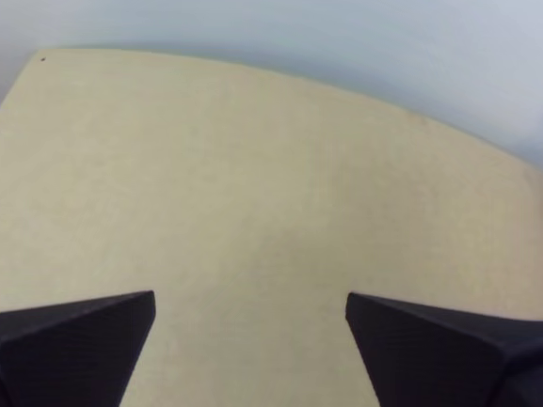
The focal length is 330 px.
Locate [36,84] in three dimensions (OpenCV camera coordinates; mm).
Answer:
(-311, -167, 330)

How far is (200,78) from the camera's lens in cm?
39.0

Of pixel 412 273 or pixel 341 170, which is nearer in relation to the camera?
pixel 412 273

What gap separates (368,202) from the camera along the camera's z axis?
14.36 inches

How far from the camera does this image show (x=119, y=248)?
0.27 meters

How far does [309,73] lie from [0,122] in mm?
436

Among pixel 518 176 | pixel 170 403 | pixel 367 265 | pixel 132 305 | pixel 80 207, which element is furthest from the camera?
pixel 518 176

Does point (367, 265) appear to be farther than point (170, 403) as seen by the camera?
Yes

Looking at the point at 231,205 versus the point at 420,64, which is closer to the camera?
the point at 231,205

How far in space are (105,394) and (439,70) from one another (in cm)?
54.4

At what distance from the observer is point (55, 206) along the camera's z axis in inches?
10.71

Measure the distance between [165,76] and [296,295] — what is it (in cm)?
30.8

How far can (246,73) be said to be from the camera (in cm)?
41.2

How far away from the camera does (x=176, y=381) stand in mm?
234

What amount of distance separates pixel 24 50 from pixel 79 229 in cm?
34.3

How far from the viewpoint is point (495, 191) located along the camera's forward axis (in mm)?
449

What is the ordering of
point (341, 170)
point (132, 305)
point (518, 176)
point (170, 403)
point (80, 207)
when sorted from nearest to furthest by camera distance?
point (132, 305), point (170, 403), point (80, 207), point (341, 170), point (518, 176)

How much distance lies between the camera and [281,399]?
24.7 centimetres

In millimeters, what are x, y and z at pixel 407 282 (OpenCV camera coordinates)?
(153, 86, 331)

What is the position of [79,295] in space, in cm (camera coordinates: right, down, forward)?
(-17.0, 8.1, 24.4)

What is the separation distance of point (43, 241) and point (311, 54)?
1.335 ft

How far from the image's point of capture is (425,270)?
1.129ft

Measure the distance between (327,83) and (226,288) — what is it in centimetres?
34.5
